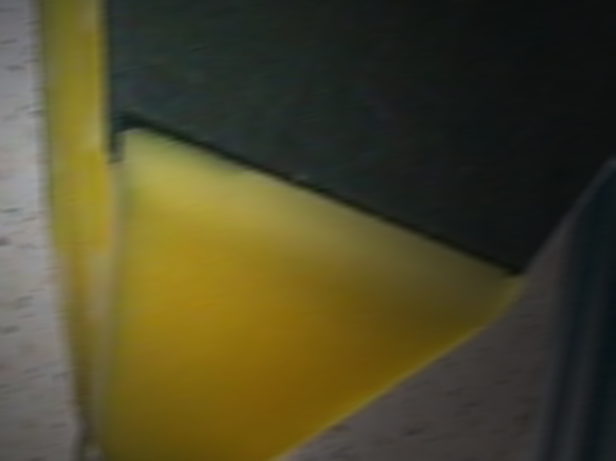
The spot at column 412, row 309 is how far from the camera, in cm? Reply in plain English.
The spot at column 412, row 309 lies at roughly 6.9 centimeters from the camera.

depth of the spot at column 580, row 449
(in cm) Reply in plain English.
From the lens, the spot at column 580, row 449 is about 32.3 centimeters away.

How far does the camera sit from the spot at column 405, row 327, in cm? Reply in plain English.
The camera is separated from the spot at column 405, row 327 by 7.0 centimeters.

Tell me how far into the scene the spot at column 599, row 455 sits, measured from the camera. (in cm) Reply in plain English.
The estimated depth of the spot at column 599, row 455 from the camera is 32.7 centimeters.

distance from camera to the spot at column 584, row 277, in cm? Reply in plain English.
The spot at column 584, row 277 is at a depth of 35.3 centimeters.

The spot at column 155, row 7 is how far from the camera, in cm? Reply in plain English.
From the look of it, the spot at column 155, row 7 is 6.0 centimeters from the camera.

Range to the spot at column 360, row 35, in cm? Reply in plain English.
The spot at column 360, row 35 appears at a camera distance of 6.5 centimeters.

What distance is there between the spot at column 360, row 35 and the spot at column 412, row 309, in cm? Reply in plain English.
The distance separating the spot at column 360, row 35 and the spot at column 412, row 309 is roughly 2.2 centimeters.

